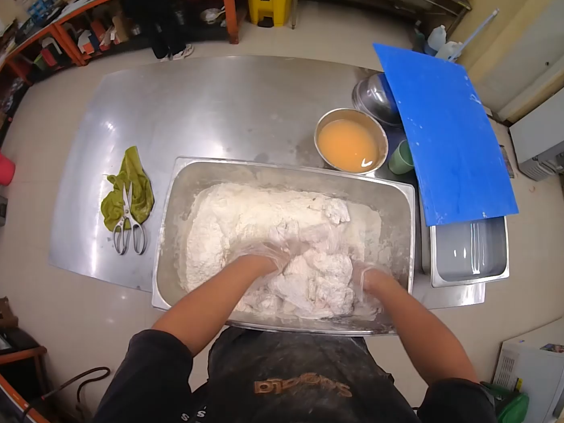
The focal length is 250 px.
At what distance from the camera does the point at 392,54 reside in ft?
2.033

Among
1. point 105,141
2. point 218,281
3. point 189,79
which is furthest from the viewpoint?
point 189,79

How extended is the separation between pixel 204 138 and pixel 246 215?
0.279 metres

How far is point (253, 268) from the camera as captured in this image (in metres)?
0.419

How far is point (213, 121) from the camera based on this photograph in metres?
0.699

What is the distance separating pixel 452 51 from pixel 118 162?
2121mm

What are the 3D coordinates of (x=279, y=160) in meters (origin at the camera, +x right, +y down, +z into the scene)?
(-0.006, -0.136, 0.648)

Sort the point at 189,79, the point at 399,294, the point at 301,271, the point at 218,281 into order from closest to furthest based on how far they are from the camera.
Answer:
1. the point at 218,281
2. the point at 399,294
3. the point at 301,271
4. the point at 189,79

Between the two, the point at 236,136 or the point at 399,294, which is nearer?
the point at 399,294

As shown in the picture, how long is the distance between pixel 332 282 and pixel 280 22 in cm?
234.8

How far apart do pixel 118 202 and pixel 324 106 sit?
668 mm

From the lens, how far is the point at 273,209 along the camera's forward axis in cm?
60.8

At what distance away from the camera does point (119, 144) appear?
65.2 centimetres

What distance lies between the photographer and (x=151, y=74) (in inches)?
29.85

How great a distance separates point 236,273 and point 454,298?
4.020 feet

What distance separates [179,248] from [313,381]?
1.360 ft

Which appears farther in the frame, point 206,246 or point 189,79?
point 189,79

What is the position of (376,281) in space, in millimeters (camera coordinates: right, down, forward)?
(181, 135, 441)

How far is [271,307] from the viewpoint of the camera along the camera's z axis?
47.1 cm

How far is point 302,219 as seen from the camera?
0.577 metres

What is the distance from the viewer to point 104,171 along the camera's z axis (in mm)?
622

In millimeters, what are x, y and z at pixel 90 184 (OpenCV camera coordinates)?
(-604, -93, 608)

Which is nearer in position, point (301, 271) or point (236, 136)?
point (301, 271)
